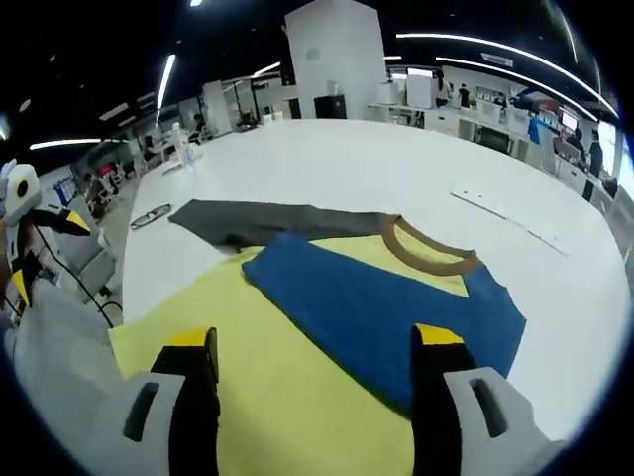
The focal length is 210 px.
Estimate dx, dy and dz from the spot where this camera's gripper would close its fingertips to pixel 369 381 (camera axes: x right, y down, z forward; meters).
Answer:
(0.032, 0.057, 0.006)

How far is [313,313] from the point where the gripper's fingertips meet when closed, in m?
0.066

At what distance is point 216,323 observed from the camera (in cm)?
19.3

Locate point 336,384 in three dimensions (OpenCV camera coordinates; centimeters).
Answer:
(1.8, 11.6, 13.7)

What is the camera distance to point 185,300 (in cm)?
22.1

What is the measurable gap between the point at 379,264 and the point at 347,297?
0.058m

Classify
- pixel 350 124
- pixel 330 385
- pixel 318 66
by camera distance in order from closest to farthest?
1. pixel 330 385
2. pixel 350 124
3. pixel 318 66

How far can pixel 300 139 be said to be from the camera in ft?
2.516

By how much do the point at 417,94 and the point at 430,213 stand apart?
7.235 ft

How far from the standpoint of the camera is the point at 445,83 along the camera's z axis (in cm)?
288.5

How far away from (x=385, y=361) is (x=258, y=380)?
108mm

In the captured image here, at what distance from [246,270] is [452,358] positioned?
228 millimetres

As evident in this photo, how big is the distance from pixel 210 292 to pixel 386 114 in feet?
10.249

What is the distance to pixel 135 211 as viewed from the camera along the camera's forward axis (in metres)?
0.522

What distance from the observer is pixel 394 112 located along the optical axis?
8.292ft

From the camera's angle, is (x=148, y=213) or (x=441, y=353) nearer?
(x=441, y=353)

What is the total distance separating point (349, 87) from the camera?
214.2 cm

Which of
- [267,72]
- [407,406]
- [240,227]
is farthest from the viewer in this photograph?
[267,72]

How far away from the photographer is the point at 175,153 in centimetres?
111.2

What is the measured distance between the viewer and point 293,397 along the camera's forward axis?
0.431ft

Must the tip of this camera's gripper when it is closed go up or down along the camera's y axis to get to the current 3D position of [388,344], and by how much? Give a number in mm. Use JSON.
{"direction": "down", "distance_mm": 35}

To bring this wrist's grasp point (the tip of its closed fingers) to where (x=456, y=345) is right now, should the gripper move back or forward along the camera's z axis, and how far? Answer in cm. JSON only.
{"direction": "back", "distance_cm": 5.4}

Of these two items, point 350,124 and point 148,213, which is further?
point 350,124

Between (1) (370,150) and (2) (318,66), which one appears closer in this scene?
(1) (370,150)

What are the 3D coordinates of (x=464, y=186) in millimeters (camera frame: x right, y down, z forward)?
(318, -109, 352)

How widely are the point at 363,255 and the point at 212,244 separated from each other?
22.9 centimetres

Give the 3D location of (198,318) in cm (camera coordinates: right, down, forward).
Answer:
(-13.0, 9.0, 19.9)
